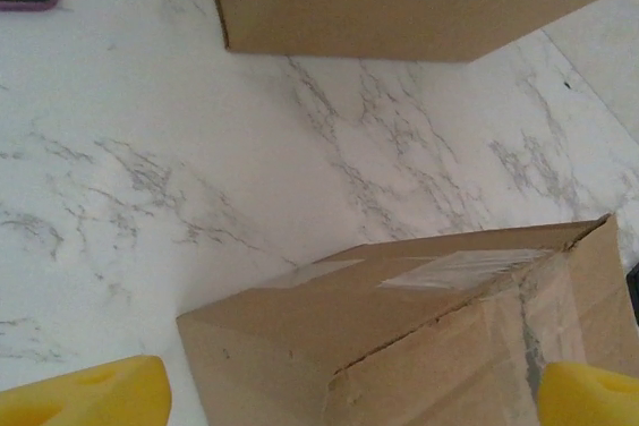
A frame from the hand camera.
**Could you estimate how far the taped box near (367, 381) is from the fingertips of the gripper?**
0.6 centimetres.

